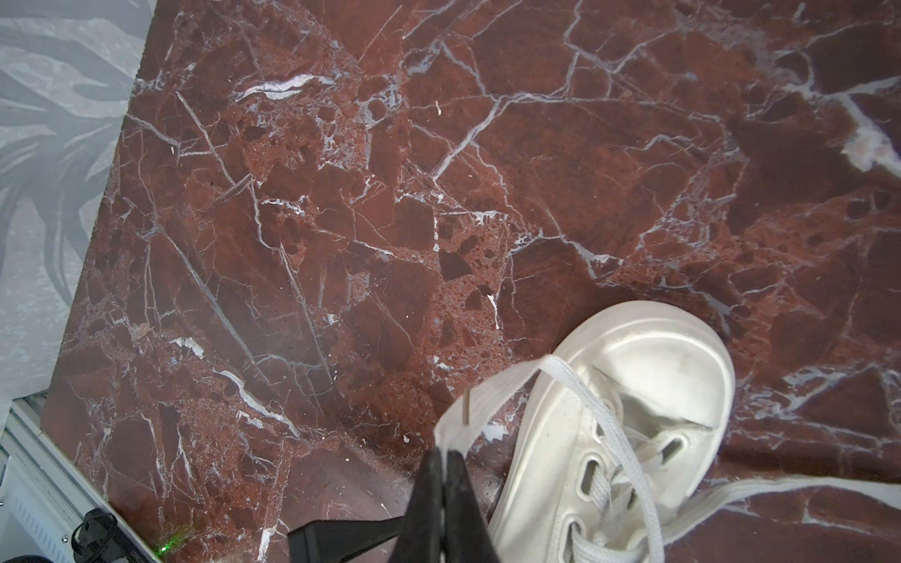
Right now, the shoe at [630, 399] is 14.6 cm from the gripper tips.
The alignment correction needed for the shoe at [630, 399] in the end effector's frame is 11.4 cm right and 5.3 cm down.
